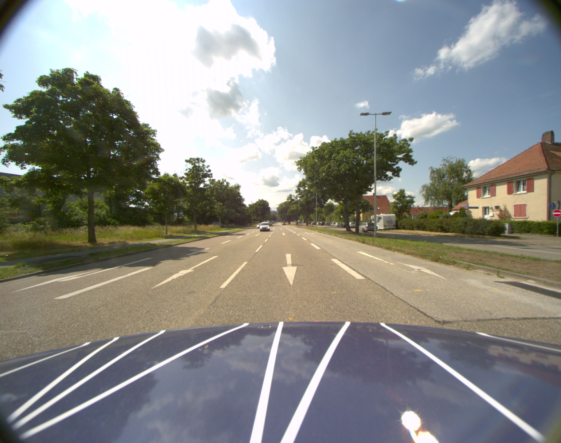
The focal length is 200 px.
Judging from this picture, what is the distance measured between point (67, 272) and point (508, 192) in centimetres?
3837

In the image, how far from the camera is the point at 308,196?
194ft

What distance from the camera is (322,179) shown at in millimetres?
20006

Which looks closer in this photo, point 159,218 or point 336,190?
point 336,190

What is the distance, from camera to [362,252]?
1037cm

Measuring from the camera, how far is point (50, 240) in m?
15.7

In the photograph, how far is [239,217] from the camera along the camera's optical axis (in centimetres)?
7558

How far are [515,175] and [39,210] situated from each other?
6051 centimetres

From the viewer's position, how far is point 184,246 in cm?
1582

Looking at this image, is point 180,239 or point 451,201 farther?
point 451,201

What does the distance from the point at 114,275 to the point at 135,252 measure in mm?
5107

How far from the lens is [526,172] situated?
69.7ft

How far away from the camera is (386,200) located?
71.4 m

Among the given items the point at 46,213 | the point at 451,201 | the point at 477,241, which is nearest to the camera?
the point at 477,241

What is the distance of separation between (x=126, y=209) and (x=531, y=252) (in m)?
47.6

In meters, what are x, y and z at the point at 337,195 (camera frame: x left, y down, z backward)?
(-6.62, -3.35, -23.49)

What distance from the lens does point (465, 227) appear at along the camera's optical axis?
19932mm

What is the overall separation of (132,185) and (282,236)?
13.8 m

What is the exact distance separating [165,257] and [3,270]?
17.5ft

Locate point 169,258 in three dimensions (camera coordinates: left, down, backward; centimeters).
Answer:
(578, 181, -1015)

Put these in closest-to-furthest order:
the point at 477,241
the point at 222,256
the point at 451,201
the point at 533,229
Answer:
1. the point at 222,256
2. the point at 477,241
3. the point at 533,229
4. the point at 451,201

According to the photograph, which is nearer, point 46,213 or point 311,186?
point 311,186

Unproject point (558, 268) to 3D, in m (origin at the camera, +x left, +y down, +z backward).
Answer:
(-8.81, 1.41, -6.27)
